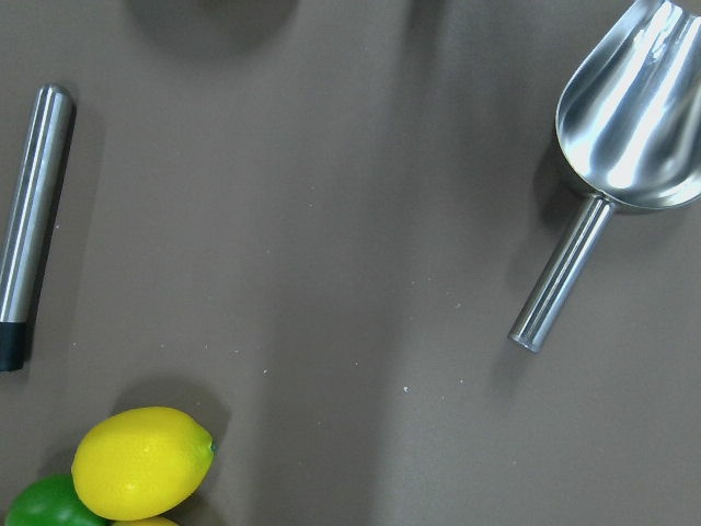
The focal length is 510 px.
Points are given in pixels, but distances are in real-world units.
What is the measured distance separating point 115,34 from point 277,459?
32.9 cm

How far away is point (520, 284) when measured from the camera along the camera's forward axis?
1.080 feet

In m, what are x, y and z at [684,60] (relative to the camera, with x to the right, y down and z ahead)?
(0.200, -0.121, 0.303)

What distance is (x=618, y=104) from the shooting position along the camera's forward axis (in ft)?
0.984

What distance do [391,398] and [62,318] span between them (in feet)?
0.813

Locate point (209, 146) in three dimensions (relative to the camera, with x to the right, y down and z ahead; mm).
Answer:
(-101, -82, 361)

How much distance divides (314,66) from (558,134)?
169 mm

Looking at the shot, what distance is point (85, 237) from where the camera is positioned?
373 millimetres

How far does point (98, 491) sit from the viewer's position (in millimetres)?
302

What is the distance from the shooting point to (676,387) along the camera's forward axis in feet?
1.032

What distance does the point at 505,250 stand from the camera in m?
0.331

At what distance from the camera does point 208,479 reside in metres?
0.355

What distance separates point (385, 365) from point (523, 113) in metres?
0.189

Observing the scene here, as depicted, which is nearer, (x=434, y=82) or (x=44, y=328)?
(x=434, y=82)

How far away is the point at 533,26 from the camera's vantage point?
332 millimetres

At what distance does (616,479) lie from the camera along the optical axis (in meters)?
0.318

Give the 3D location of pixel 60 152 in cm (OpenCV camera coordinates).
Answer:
(-21.1, -7.9, 36.7)

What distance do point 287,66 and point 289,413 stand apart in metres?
0.241

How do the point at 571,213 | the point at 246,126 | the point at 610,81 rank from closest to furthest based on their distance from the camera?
the point at 610,81
the point at 571,213
the point at 246,126

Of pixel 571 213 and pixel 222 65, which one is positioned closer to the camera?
pixel 571 213

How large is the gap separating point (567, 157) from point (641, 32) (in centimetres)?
10.1

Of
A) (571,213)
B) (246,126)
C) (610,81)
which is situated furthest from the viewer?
(246,126)

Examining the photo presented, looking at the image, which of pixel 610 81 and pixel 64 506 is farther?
pixel 64 506
